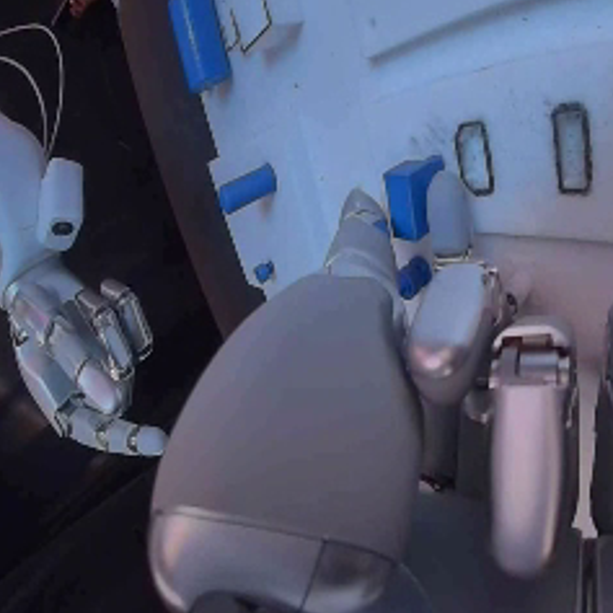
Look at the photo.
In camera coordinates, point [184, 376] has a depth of 43.4 in.
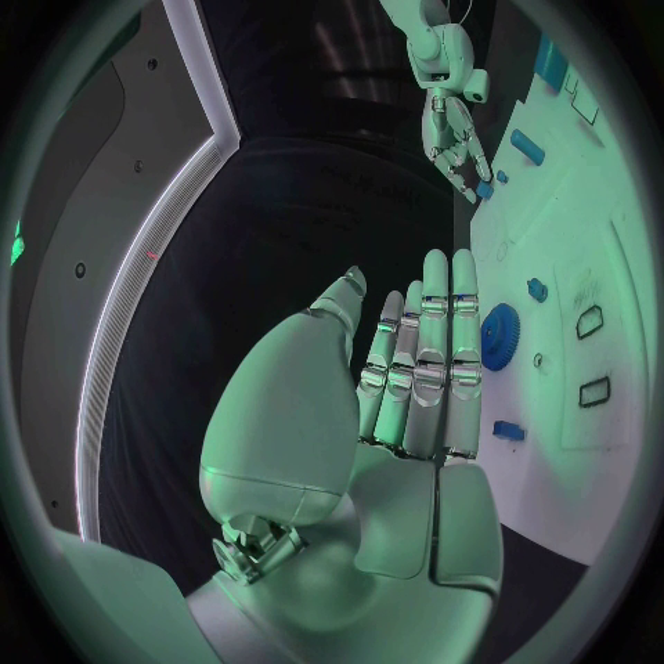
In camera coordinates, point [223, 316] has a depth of 26.1 in.
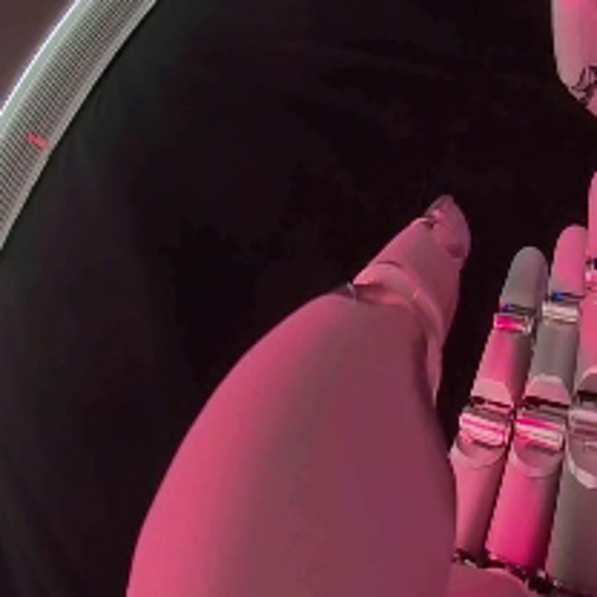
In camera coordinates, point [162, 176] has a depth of 34.6 in.
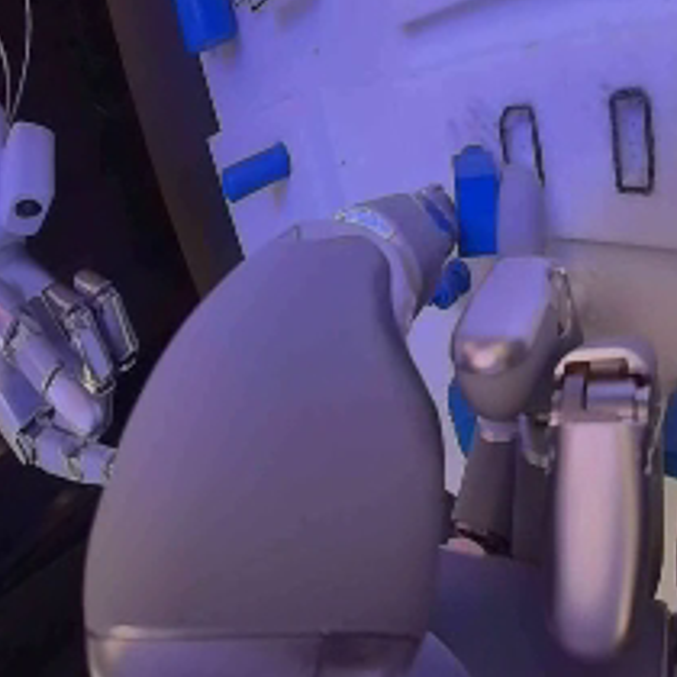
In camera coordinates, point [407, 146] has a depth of 6.5 in.
